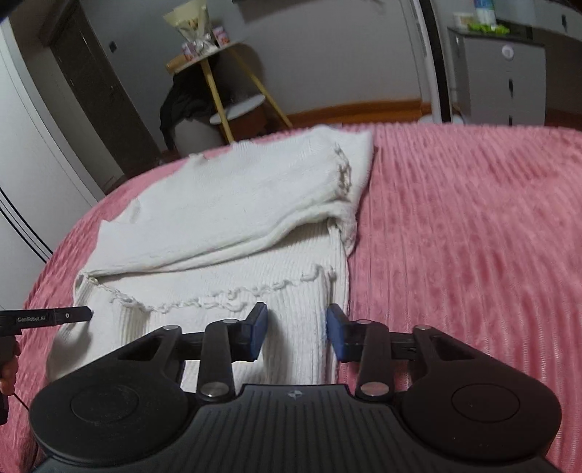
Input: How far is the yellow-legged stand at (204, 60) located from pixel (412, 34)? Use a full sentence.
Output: The yellow-legged stand at (204, 60) and pixel (412, 34) are 1.175 m apart.
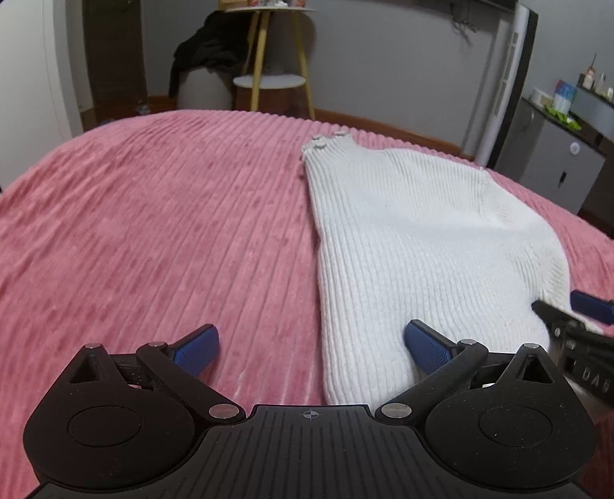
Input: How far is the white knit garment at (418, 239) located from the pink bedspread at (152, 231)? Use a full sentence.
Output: The white knit garment at (418, 239) and the pink bedspread at (152, 231) are 0.201 m apart.
